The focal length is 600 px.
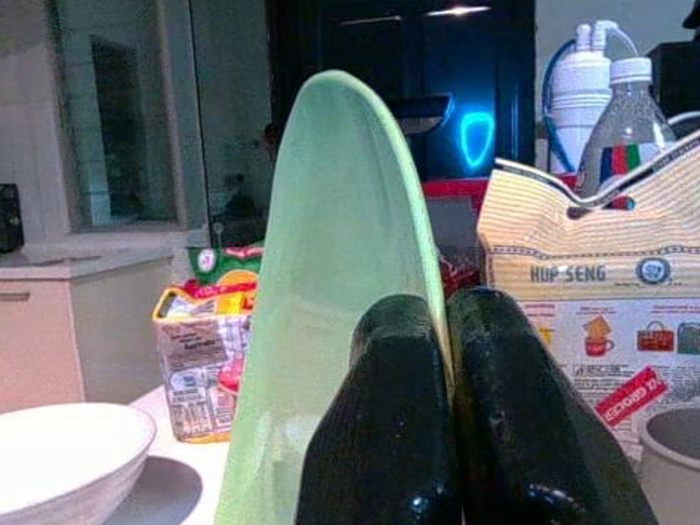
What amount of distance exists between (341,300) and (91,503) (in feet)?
0.805

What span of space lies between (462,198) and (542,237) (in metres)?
0.162

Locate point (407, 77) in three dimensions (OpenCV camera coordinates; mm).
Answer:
(62, -196, 631)

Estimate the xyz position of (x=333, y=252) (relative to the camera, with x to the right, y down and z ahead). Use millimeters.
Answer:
(-5, -3, 191)

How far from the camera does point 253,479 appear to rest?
23.1 centimetres

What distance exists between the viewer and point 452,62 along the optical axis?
2.012 feet

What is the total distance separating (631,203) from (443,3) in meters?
0.332

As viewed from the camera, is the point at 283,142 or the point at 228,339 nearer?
the point at 283,142

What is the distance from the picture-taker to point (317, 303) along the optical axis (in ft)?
0.673

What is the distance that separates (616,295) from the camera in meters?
0.341

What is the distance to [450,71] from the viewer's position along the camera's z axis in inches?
24.23

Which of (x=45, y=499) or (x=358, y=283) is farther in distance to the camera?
(x=45, y=499)

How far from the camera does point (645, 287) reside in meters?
0.334

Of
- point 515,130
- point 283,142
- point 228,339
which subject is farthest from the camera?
point 515,130

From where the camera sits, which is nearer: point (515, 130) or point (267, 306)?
point (267, 306)

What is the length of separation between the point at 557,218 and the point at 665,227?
6.8 centimetres

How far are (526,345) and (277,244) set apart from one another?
0.158m

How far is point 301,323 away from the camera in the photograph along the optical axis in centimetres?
21.6

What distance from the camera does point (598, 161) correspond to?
421 mm

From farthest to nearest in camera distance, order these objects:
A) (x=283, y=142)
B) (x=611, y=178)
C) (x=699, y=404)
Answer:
(x=611, y=178)
(x=699, y=404)
(x=283, y=142)

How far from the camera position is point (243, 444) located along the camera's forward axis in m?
0.243

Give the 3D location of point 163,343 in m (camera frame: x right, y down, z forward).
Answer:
(-0.161, 0.071, 0.528)

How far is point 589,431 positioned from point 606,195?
373mm
